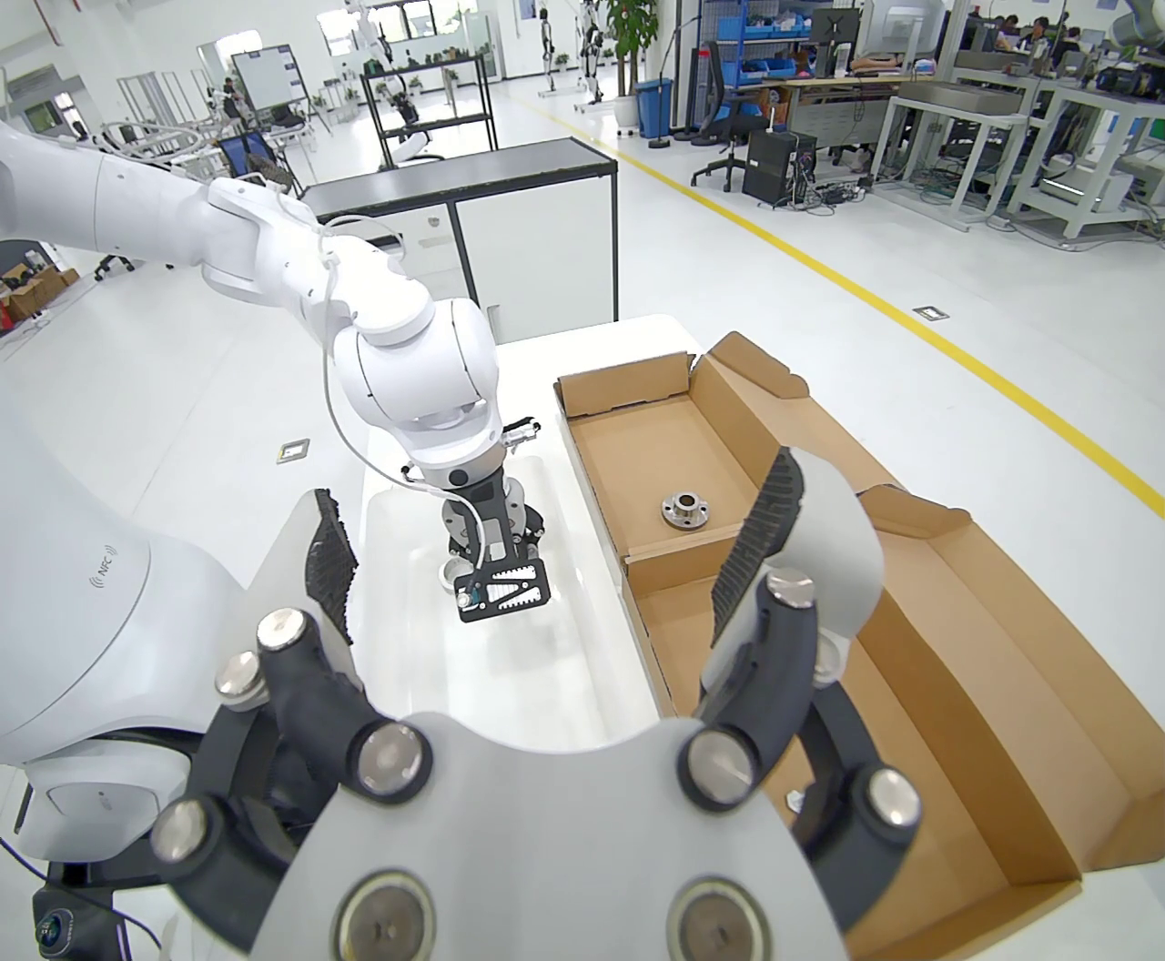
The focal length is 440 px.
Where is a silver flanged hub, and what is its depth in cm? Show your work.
Position in the image: (685, 511)
Edge pixels: (662, 510), (708, 510)
Span in the image = 708 - 662 = 46 px
Real span ≈ 5.6 cm
Distance = focal length · real span / span in the image = 440 · 5.6 / 46 = 53.6 cm
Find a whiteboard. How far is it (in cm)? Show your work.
Position in the image: (268, 71)
Edge pixels: (243, 83), (297, 69)
Span in the image = √((297 - 243)² + (83 - 69)²) = 56 px
Real span ≈ 53.8 cm
Distance = focal length · real span / span in the image = 440 · 53.8 / 56 = 422.7 cm
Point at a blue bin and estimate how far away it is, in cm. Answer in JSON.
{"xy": [653, 108], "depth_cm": 447.0}
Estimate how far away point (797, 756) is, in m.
0.346
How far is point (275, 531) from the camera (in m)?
1.483
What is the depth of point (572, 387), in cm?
65.3
